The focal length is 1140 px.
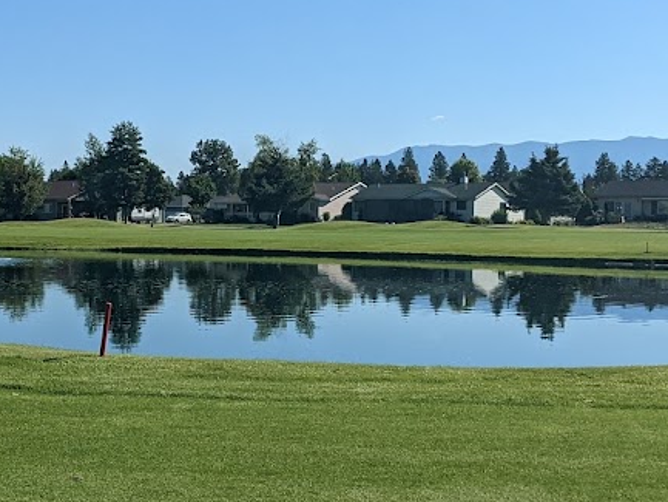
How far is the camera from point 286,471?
27.7ft

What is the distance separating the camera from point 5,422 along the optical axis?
1051cm

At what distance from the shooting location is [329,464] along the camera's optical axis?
8.75m

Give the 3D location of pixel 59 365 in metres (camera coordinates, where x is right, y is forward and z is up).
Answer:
(-3.55, 14.61, -1.48)

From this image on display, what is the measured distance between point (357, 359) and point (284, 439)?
12.3 m

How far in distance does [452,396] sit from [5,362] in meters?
6.24

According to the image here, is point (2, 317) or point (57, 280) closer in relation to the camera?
point (2, 317)

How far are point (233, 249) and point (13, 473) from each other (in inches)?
2065

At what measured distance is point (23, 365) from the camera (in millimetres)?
14718

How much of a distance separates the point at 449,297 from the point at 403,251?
23502 mm

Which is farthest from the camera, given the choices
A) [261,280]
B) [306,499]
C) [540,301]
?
[261,280]

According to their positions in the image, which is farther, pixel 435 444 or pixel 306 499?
pixel 435 444

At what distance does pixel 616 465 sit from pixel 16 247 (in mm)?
58045

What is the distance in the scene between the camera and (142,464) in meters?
8.70

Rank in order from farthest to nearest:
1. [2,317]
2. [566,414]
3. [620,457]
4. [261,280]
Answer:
[261,280]
[2,317]
[566,414]
[620,457]

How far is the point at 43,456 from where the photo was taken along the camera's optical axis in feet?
29.5

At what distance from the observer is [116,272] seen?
154 feet

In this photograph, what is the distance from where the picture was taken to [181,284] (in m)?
40.8

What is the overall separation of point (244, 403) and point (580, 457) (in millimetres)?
3923

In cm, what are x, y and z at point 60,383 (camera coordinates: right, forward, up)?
(-314, 1297, -152)

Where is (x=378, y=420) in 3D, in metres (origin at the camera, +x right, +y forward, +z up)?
(0.42, 10.80, -1.61)

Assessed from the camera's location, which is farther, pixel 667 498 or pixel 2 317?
pixel 2 317

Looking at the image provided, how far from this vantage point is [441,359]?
22.3 meters
